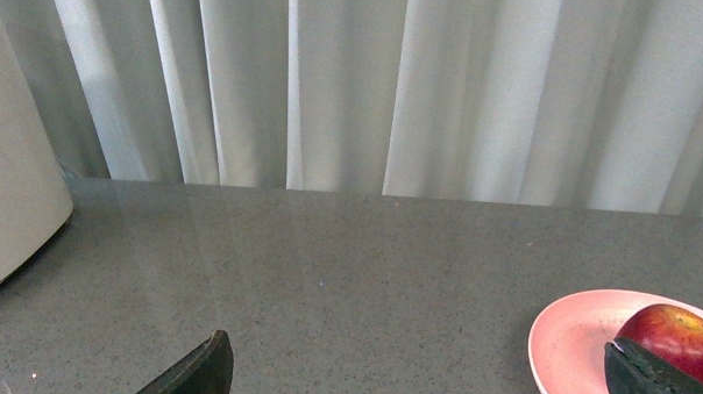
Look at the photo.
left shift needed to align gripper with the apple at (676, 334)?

no

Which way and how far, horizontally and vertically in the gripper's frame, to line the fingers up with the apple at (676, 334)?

You'd move 8.9in to the right and 6.4in down.

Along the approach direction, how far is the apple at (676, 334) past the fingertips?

Still 7.8in.

